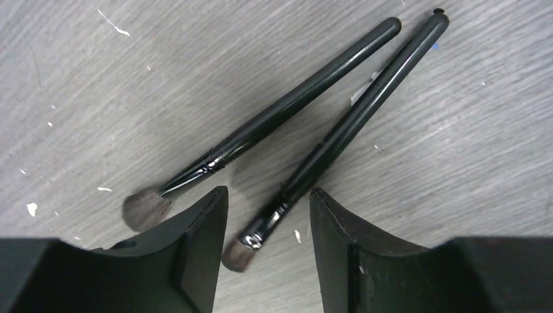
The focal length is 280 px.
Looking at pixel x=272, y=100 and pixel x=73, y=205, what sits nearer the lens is pixel x=272, y=100.
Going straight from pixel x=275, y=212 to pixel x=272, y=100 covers 5.9 cm.
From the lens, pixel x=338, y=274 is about 8.5 cm away.
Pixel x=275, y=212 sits 15.3 cm from the camera.
